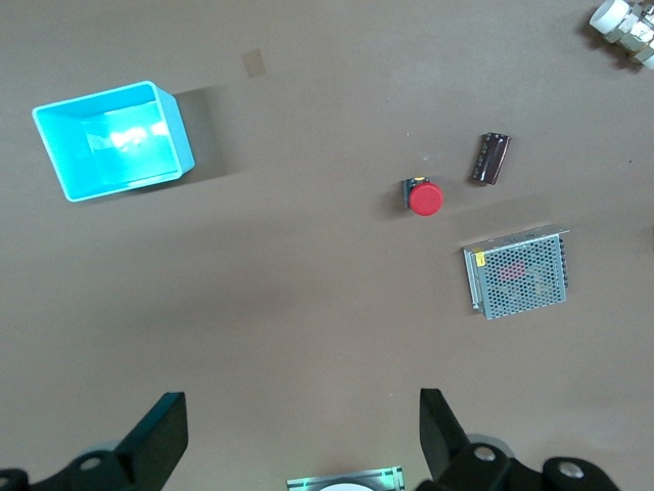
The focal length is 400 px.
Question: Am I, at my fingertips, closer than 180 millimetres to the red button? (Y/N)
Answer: N

